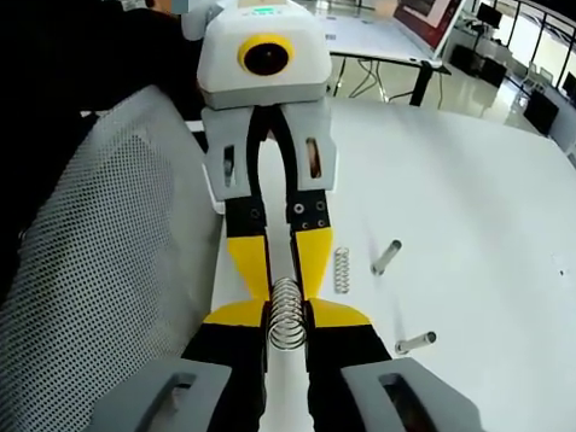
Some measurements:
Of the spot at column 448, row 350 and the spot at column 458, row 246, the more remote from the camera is the spot at column 458, row 246.
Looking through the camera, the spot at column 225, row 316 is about 92 mm away.
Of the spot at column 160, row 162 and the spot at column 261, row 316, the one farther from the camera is the spot at column 160, row 162.
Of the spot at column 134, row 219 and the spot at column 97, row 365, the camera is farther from the spot at column 134, row 219.
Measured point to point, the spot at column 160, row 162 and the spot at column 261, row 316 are 208 mm apart.
